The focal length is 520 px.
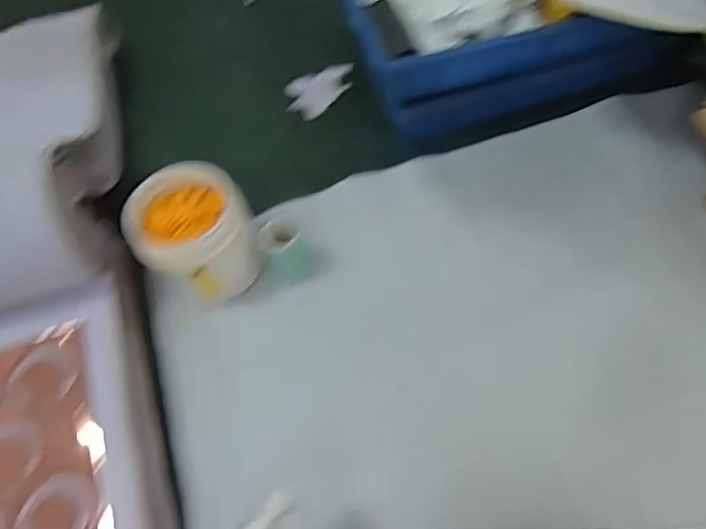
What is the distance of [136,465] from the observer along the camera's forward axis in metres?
0.428

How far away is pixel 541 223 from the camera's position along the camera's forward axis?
51.0 centimetres

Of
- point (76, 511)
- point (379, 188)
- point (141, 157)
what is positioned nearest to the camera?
point (76, 511)

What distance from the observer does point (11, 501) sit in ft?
1.375

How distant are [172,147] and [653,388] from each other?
1.864 feet

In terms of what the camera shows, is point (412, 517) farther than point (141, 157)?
No

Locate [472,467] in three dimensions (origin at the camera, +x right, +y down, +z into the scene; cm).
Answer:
(10.5, 17.8, 44.6)

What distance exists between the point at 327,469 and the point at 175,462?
13.0 cm

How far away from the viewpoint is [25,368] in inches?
18.38

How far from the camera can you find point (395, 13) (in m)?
0.550

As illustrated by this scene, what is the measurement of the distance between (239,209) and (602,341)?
36.2 centimetres

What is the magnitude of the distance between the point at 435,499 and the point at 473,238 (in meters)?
0.247

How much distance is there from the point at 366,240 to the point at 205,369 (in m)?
0.196

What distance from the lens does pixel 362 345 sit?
489 mm

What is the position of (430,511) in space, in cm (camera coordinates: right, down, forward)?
(6.7, 21.2, 43.8)

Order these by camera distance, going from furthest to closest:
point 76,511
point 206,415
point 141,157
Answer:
1. point 141,157
2. point 206,415
3. point 76,511

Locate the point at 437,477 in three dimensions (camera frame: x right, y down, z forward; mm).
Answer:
(75, 187, 448)

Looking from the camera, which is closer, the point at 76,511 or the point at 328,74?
the point at 76,511

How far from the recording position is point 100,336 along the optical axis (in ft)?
1.533

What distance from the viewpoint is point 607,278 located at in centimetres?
48.2

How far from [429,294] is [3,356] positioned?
0.375 metres

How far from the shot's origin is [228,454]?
1.487 feet
